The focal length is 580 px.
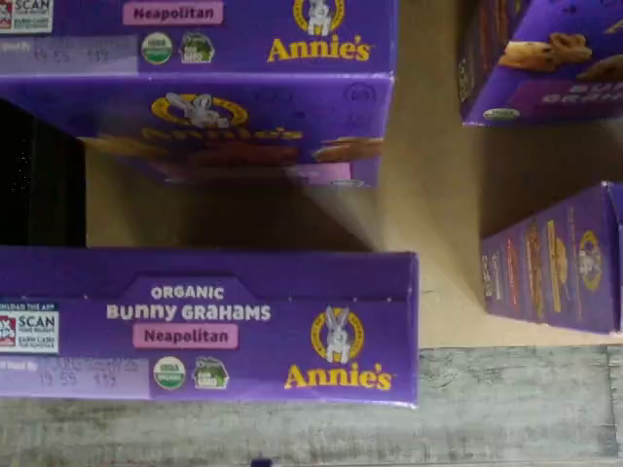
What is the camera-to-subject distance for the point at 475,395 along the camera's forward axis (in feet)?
1.41

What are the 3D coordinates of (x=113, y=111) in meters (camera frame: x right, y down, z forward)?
(-0.077, -0.049, 0.219)

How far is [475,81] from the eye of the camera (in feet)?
1.09

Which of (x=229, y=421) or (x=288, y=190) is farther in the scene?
(x=229, y=421)

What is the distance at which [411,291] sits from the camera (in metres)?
0.17

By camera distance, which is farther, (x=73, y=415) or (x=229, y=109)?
(x=73, y=415)

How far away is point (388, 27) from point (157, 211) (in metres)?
0.25

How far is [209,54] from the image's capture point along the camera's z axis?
0.19 m

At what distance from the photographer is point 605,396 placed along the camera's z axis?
16.53 inches

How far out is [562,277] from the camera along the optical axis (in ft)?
0.71

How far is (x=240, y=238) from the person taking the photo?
38.3 cm

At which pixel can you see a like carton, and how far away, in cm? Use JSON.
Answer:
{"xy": [195, 38], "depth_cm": 18.7}

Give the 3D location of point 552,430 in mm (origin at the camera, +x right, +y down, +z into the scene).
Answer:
(165, 133, 420)

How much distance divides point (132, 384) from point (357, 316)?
0.07m

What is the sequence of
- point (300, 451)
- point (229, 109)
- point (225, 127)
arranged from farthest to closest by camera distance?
point (300, 451), point (225, 127), point (229, 109)

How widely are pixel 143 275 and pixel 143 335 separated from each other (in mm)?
18

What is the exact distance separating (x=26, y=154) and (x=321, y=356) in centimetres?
25.7

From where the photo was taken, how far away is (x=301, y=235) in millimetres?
380
